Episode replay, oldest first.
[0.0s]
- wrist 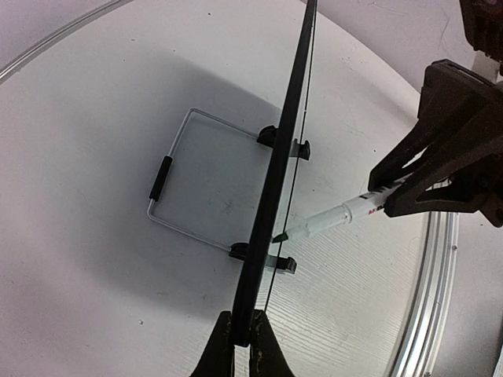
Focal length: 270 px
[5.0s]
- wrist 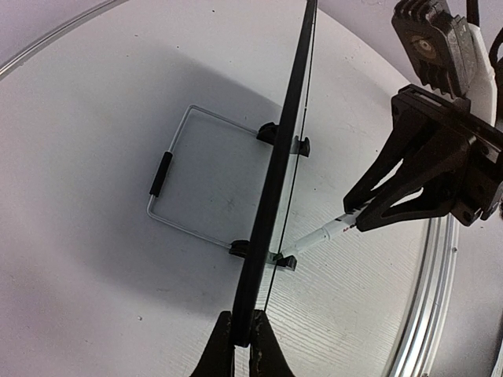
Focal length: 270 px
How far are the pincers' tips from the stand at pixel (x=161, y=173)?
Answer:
approximately 22.1 centimeters
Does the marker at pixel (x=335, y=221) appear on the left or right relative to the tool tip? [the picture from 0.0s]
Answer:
right
